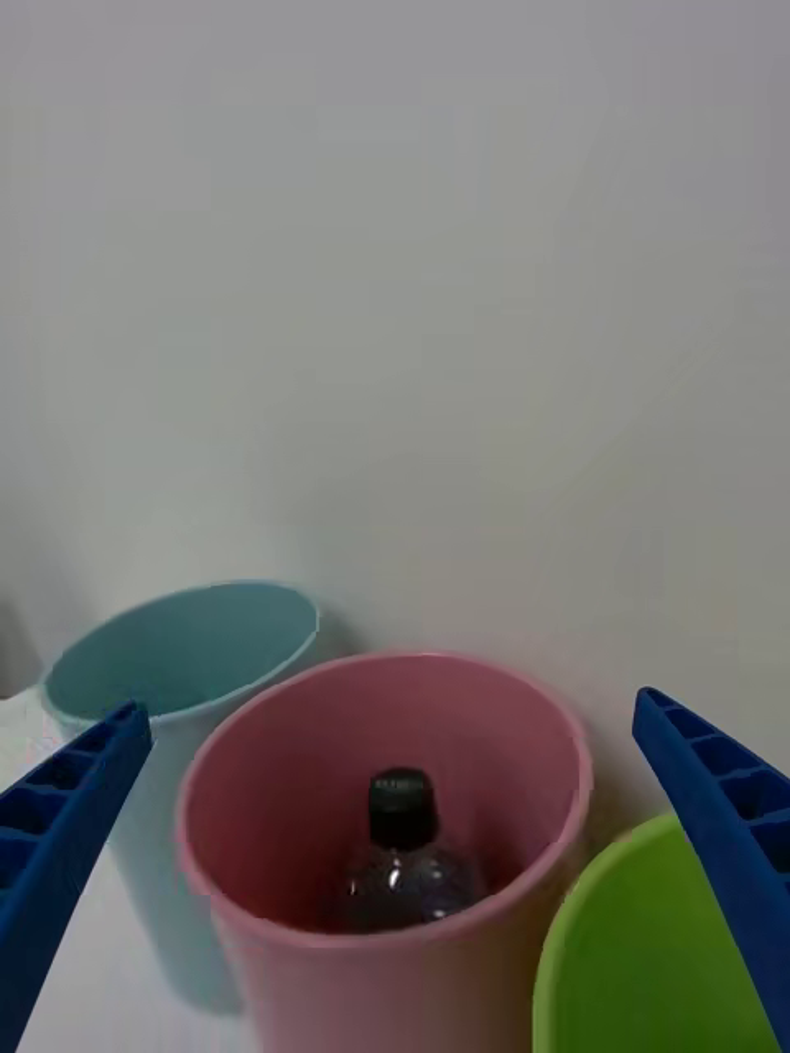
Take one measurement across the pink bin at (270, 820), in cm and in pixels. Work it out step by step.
Real size ≈ 14.1 cm
Edge pixels: (181, 853), (578, 853)
Size in pixels = 578 − 181 = 397 px
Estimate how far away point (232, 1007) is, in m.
0.392
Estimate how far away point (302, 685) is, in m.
0.326
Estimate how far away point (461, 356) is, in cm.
29.8
